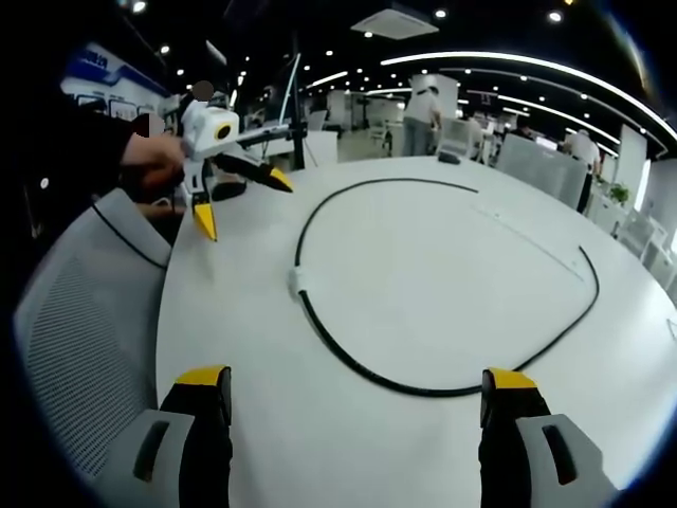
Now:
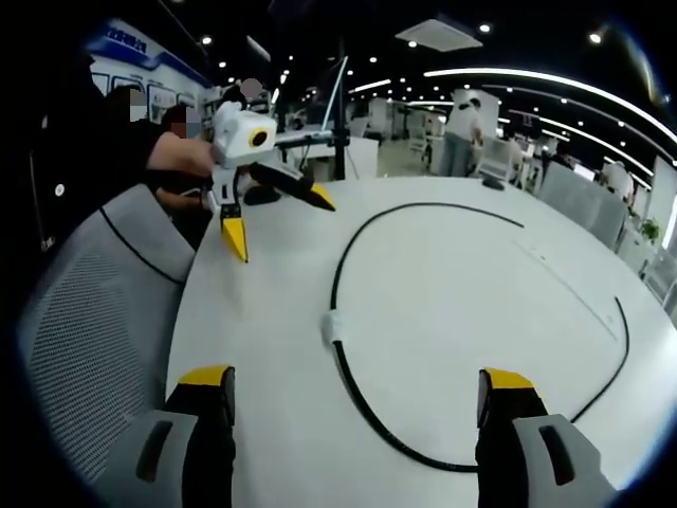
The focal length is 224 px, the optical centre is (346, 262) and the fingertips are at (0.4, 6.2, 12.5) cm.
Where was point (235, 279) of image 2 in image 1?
[208, 258]
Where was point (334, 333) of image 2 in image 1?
[299, 284]
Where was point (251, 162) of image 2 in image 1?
[217, 153]
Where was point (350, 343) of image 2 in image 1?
[314, 293]
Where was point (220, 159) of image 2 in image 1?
[190, 153]
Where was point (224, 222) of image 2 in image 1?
[196, 208]
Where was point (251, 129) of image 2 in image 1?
[216, 124]
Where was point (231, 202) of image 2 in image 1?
[200, 191]
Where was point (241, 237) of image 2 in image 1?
[211, 220]
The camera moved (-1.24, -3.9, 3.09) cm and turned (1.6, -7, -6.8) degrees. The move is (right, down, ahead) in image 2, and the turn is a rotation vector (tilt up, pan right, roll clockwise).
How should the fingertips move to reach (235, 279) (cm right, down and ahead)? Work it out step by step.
In image 1: (208, 258)
Lens distortion: too large to triangulate
Depth ≈ 27.2 cm
Right of the camera ≈ -14.8 cm
Down from the camera ≈ 2.3 cm
Offset = (right, down, depth) - fingertips = (-14.8, 2.3, 27.2) - (0.4, 6.2, 12.5) = (-15.2, -3.9, 14.7) cm
If I closed now, would that point be between the fingertips? no
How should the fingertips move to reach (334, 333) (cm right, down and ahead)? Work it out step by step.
In image 1: (299, 284)
Lens distortion: small
Corrected for the turn = (299, 284) rotated by (-1.6, 7, 6.8) degrees = (324, 286)
Parallax in y = 286 - 333 = -47 px
Pixels from centre = 286 - 262 = 24 px
Depth = (focal length × move down - pixels from centre × move ahead) / parallax = (224 × (-3.9) - 24 × 3.09) / (-47) = (-873.6 - 74.16) / (-47) = -947.76 / (-47) = 20.2 cm
Right of the camera ≈ -1.1 cm
Down from the camera ≈ 6.6 cm
Offset = (right, down, depth) - fingertips = (-1.1, 6.6, 20.2) - (0.4, 6.2, 12.5) = (-1.5, 0.4, 7.7) cm
If I closed now, would that point be between the fingertips? no
